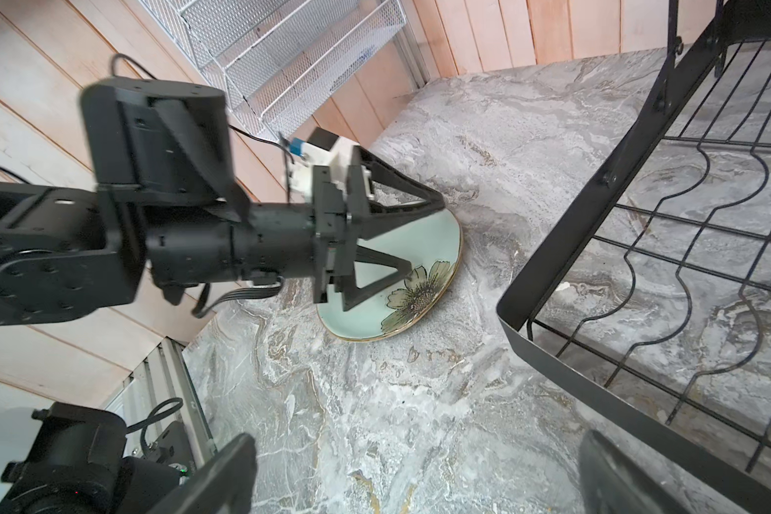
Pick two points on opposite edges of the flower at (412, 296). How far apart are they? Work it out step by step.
Physical size ≈ 10.3 cm
Edges: (381, 329), (448, 261)
Size in pixels = √((448 − 381)² + (329 − 261)²) = 95 px
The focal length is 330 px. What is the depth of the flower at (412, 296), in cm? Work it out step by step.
Distance = focal length × physical size ÷ size in pixels = 330 × 10.3 ÷ 95 = 35.8 cm
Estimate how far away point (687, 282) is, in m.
0.256
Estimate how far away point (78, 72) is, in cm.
44.8
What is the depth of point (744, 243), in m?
0.252
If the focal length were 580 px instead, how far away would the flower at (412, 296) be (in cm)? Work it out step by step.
Distance = focal length × physical size ÷ size in pixels = 580 × 10.3 ÷ 95 = 62.9 cm
